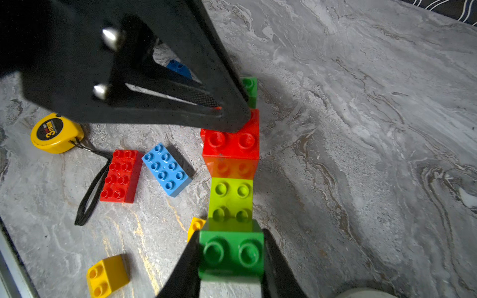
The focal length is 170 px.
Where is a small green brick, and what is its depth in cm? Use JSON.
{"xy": [231, 203], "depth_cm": 10.7}
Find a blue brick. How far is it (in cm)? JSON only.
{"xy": [161, 164], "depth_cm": 21.7}
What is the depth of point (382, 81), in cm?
26.6
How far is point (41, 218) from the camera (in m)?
0.219
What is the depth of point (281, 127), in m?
0.248
